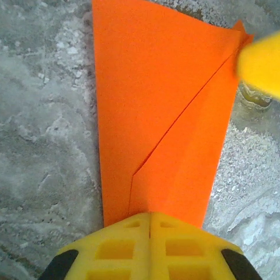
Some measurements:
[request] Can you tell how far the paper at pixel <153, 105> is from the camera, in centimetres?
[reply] 8.9 cm
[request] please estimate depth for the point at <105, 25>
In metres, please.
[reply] 0.076 m
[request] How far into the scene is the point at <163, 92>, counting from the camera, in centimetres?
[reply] 9.0 cm
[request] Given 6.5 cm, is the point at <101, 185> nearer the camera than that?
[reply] nope
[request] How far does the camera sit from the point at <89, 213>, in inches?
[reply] 3.2 in
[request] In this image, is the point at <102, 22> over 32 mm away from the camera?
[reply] yep
